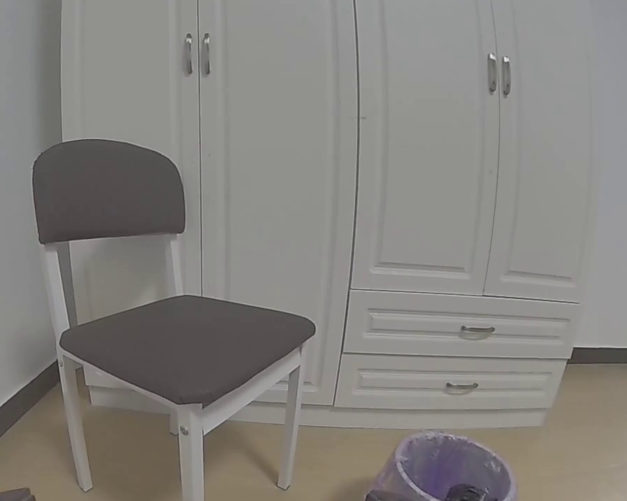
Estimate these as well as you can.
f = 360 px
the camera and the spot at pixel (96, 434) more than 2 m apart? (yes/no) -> No
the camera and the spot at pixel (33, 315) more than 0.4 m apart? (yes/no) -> Yes
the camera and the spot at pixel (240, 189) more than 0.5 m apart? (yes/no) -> Yes
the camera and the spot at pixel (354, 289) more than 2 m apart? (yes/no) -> No
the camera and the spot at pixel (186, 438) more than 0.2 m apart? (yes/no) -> Yes
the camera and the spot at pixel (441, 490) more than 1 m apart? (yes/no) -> No
